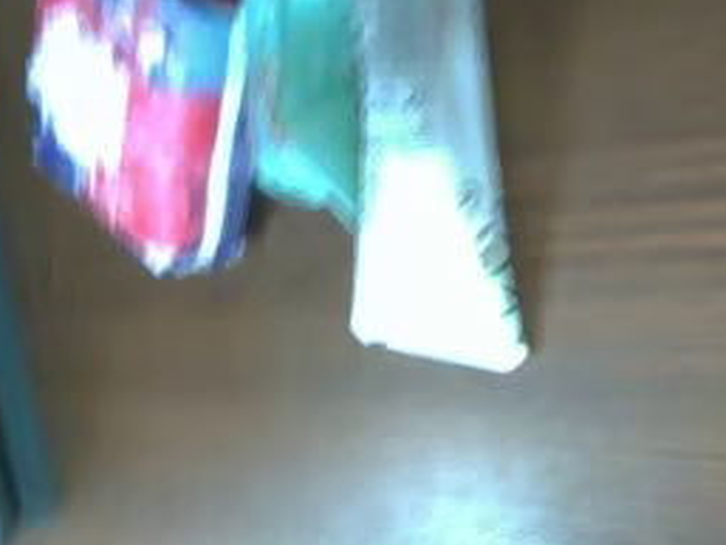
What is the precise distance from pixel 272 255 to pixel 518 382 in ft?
0.52

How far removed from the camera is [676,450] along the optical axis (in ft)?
0.98

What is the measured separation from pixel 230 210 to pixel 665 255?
217mm

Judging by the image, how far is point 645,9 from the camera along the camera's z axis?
282mm

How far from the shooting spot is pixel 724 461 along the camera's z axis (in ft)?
0.94

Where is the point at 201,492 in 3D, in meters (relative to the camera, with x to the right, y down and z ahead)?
(-0.093, 0.131, 0.555)

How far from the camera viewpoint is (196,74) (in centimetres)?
39.7

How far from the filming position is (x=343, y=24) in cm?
34.1

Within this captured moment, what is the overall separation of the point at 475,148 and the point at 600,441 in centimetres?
11.5

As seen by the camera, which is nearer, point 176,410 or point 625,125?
point 625,125

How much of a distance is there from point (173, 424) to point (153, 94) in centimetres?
23.4

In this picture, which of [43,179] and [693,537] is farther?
[43,179]

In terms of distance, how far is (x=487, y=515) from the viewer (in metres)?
0.38

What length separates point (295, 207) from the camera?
1.432ft

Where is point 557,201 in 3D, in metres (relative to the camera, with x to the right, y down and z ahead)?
(0.070, -0.025, 0.320)

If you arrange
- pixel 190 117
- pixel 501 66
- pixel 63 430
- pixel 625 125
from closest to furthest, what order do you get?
pixel 625 125, pixel 501 66, pixel 190 117, pixel 63 430

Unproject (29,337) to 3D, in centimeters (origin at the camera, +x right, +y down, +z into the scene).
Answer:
(-24.0, 4.9, 70.8)

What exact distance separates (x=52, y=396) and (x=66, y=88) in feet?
1.06

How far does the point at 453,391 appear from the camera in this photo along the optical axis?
37.8 centimetres

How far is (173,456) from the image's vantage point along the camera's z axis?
0.57 metres

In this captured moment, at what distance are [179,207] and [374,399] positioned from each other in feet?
0.40

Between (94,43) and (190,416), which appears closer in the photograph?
(94,43)

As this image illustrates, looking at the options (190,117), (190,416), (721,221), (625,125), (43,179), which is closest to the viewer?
(721,221)
